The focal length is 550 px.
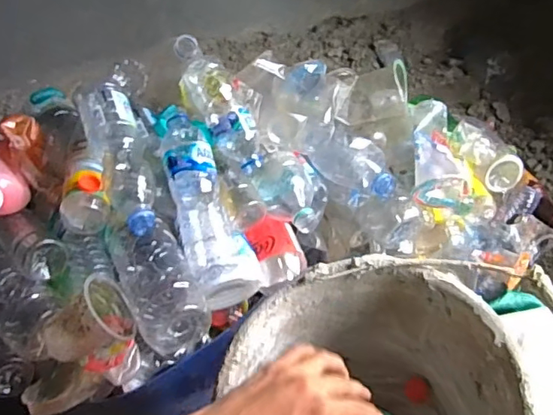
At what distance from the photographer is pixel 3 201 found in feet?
2.424

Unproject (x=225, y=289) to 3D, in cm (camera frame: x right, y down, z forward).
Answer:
(-6.5, 10.5, 70.2)

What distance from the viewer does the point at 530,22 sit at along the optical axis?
5.593ft

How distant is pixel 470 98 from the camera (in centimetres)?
154.7

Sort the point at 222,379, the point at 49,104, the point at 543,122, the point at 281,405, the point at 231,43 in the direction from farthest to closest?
the point at 231,43
the point at 543,122
the point at 49,104
the point at 222,379
the point at 281,405

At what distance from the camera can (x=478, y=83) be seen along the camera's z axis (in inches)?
61.74

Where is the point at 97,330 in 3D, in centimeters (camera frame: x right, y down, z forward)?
(-20.4, 14.0, 62.2)

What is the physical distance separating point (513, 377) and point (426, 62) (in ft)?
4.322

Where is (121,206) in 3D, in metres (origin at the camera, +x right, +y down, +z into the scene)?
(-0.207, -0.002, 0.728)

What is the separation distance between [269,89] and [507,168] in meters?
0.472

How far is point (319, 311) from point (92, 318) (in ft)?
0.848

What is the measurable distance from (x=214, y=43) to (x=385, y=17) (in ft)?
1.818

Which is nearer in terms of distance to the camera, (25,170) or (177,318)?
(177,318)

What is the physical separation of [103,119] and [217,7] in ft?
3.297

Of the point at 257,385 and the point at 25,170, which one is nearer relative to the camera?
the point at 257,385

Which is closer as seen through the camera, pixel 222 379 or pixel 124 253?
pixel 222 379

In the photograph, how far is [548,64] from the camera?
5.585ft

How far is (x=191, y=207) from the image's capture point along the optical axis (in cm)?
72.1

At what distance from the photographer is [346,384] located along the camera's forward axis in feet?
1.530

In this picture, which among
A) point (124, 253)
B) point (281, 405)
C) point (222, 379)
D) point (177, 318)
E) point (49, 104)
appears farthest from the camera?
point (49, 104)

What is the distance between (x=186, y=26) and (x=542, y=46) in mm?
1094

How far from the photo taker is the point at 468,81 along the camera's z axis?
62.12 inches

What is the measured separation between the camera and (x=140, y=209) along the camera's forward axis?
675 mm
